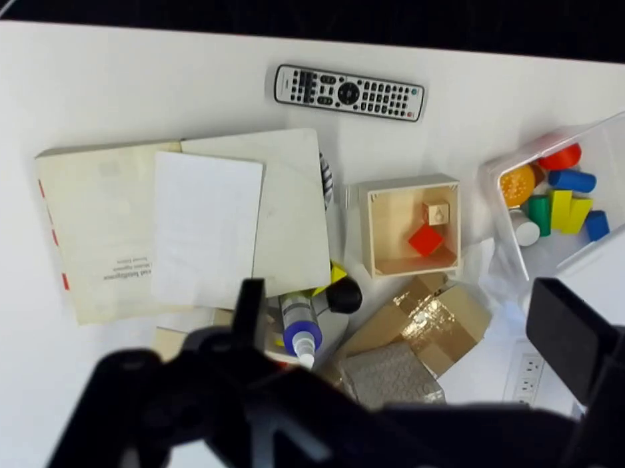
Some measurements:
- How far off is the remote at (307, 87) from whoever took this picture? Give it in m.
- Looks like 0.660 m.
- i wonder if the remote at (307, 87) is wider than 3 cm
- Yep.
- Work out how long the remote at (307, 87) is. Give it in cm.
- About 20.7 cm.
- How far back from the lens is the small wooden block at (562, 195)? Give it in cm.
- It's 73.7 cm away.
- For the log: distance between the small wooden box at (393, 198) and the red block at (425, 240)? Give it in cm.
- Approximately 7.9 cm.
